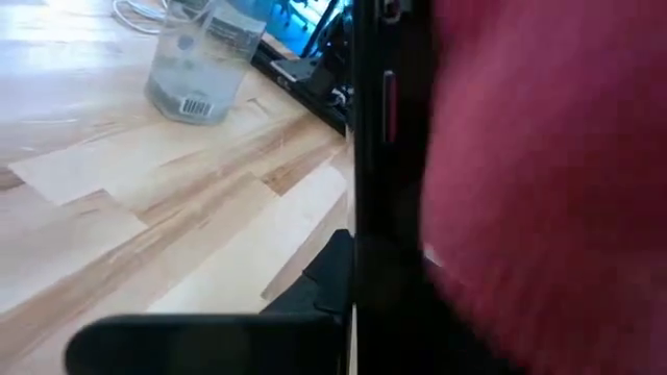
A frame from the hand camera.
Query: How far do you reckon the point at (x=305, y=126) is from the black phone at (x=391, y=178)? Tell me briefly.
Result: About 45.3 centimetres, straight-line.
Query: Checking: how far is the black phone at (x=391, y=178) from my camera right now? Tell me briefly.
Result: Roughly 6.6 centimetres from the viewpoint.
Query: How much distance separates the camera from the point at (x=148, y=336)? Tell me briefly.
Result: About 3.6 centimetres.
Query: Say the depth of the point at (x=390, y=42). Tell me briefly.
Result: Close to 6.4 centimetres.
